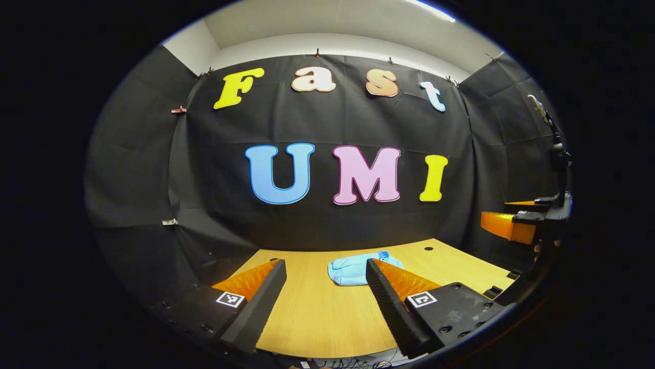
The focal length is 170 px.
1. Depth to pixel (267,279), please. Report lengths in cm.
10 centimeters
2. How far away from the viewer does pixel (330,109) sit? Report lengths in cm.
73 centimeters
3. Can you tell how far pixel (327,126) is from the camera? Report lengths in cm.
74 centimeters
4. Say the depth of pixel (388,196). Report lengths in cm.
80 centimeters
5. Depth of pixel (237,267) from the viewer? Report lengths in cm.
74 centimeters
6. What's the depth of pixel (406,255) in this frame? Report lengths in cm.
73 centimeters
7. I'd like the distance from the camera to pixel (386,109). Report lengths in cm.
74 centimeters
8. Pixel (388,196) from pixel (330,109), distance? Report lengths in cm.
57 centimeters
